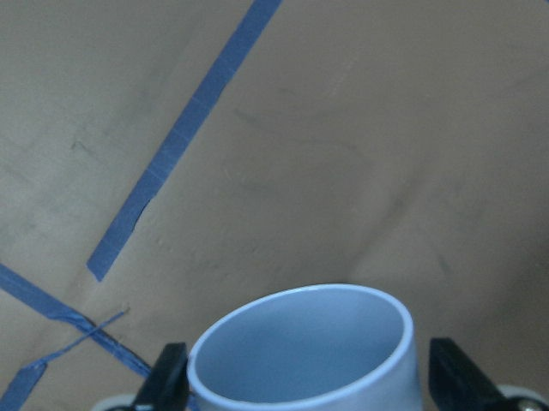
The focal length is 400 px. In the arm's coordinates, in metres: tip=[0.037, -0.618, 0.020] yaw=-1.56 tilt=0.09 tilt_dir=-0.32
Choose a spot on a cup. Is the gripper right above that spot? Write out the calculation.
Cup: pixel (322, 347)
Where the gripper would land: (303, 340)
Offset right in the picture ≈ 0.008 m
Offset up in the picture ≈ -0.003 m
Picture right, in the arm's axes = (cos(yaw), sin(yaw)) = (cos(-1.56), sin(-1.56)) = (0.011, -1.000)
Picture up, in the arm's axes = (-sin(yaw), cos(yaw)) = (1.000, 0.011)
Move = offset right * picture right + offset up * picture up = 0.008 * (0.011, -1.000) + (-0.003) * (1.000, 0.011) = (-0.003, -0.008) m
Target = tip + move = (0.037, -0.618) + (-0.003, -0.008) = (0.034, -0.626) m
Length of the move = sqrt((-0.003)^2 + (-0.008)^2) = 0.009 m
Lined up (within 0.02 m)? 0.009 < 0.02, so yes
